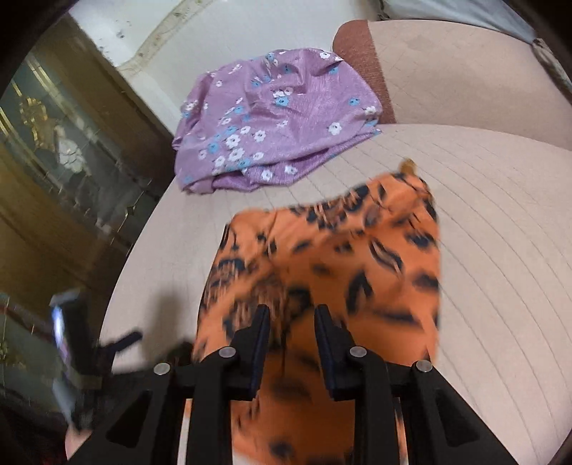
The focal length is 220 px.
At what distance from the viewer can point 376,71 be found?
0.991 feet

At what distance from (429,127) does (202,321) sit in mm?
438

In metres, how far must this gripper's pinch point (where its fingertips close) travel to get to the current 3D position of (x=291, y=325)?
0.047

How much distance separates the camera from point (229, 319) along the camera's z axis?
0.194 meters

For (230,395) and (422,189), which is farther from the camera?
(422,189)

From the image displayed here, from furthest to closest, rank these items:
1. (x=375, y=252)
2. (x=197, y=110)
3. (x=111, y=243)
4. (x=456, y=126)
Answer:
(x=111, y=243) > (x=197, y=110) > (x=456, y=126) > (x=375, y=252)

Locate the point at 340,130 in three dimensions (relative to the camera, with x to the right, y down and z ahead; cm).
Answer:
(9.0, -20.9, 33.6)

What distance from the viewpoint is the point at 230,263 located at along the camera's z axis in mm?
233

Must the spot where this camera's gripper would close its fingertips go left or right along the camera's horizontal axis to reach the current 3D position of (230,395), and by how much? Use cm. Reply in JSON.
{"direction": "left", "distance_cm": 2.2}

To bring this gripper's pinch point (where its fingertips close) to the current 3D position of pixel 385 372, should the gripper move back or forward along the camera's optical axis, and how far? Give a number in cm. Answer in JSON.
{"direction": "back", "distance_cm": 6.9}

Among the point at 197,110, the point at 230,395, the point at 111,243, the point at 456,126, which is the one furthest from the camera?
the point at 111,243

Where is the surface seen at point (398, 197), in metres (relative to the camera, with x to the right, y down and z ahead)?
(0.103, -0.050, 0.187)

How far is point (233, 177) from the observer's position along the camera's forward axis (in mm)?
388

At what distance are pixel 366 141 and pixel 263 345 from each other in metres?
0.341

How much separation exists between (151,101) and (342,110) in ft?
3.084

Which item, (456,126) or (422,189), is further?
(456,126)

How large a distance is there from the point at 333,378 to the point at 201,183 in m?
0.448

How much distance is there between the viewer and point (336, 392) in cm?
6.3

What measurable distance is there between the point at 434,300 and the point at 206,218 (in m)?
0.351

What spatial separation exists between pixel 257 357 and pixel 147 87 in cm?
118.1

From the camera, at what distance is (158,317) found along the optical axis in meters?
0.274

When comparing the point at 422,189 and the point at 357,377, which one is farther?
the point at 422,189

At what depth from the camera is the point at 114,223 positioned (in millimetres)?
724

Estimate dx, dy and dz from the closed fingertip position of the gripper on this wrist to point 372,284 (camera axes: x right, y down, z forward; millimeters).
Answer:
(63, -10, 30)

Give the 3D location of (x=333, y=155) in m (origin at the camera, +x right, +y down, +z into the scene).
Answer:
(0.070, -0.149, 0.319)

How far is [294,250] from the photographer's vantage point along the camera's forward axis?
214 mm

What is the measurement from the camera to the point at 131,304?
1.085 feet
